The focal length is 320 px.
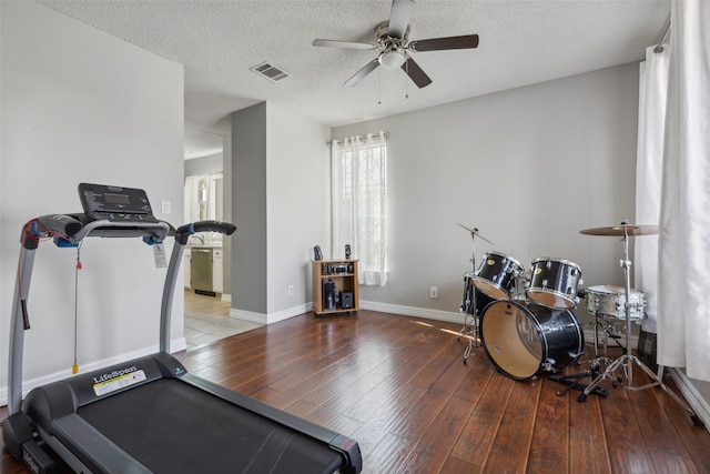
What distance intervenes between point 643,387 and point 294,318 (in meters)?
3.30

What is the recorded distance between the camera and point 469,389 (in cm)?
221

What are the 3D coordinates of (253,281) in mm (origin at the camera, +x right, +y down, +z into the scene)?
(-1240, 542, 3967)

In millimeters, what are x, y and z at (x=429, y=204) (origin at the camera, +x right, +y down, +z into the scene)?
(931, -400, 4035)

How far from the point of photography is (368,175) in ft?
14.5

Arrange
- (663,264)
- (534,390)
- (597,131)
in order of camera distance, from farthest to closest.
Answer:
(597,131)
(534,390)
(663,264)

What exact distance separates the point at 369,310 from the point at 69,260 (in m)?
3.23

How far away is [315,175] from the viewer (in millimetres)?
4578

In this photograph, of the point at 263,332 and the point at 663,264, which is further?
the point at 263,332

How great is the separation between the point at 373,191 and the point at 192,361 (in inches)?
112

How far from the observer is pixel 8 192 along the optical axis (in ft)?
6.70

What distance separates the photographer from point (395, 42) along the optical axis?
2340mm

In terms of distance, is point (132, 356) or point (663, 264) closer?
point (663, 264)

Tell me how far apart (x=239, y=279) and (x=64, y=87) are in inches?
98.0

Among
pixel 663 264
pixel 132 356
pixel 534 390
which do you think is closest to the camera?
pixel 663 264

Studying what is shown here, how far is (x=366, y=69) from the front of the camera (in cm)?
260

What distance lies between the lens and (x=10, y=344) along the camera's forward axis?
5.28 feet

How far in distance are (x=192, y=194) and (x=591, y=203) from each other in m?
6.50

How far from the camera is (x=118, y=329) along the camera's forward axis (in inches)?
101

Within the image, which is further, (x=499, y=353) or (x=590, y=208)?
(x=590, y=208)

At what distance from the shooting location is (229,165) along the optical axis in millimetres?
4676

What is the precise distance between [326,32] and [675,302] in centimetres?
280

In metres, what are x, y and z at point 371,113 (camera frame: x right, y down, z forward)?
(0.21, -1.61, 4.26)
